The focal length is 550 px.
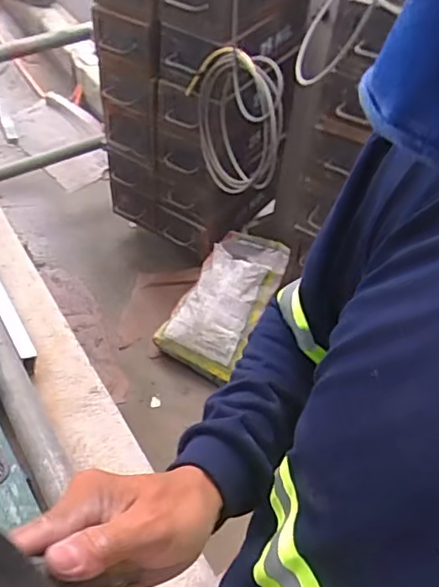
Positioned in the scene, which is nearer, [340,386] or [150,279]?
[340,386]

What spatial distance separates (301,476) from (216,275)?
4.690 feet

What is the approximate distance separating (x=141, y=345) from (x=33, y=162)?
81.0 centimetres

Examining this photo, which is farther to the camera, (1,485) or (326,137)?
(326,137)

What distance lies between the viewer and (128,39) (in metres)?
1.614

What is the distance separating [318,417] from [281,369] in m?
0.139

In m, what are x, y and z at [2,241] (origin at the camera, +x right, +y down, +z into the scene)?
(-0.406, -0.095, 1.021)

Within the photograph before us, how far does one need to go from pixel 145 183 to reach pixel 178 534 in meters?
1.643

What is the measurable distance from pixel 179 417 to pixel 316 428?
1.420 metres

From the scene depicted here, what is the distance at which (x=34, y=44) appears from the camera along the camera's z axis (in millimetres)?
1825

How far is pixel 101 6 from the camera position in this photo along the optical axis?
1.578 meters

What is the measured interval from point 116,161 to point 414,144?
71.68 inches

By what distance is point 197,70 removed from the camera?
152.0 cm

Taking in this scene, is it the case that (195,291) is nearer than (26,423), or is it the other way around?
(26,423)

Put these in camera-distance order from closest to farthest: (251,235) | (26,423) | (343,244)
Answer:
(343,244), (26,423), (251,235)

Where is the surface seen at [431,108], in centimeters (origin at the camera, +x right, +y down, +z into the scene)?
(4.9, -4.2, 14.3)

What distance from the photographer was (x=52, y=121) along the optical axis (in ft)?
9.035

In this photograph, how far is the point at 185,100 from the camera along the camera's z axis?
5.197ft

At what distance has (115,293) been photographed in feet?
6.629

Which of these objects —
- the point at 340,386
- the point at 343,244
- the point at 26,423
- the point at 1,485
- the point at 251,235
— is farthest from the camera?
the point at 251,235

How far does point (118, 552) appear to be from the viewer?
0.882ft

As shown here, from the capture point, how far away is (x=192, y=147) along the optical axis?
1.648 meters

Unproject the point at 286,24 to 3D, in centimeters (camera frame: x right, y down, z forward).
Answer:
(17.8, -73.6, 168.5)
